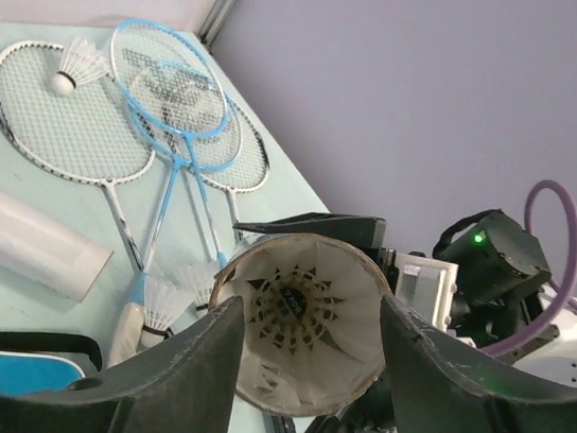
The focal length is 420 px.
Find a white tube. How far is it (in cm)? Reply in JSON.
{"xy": [15, 236], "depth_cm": 39.6}
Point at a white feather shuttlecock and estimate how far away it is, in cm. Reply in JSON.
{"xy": [196, 278], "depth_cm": 51.7}
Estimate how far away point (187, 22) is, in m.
0.840
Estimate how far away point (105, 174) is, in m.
0.553
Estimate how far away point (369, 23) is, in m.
0.733
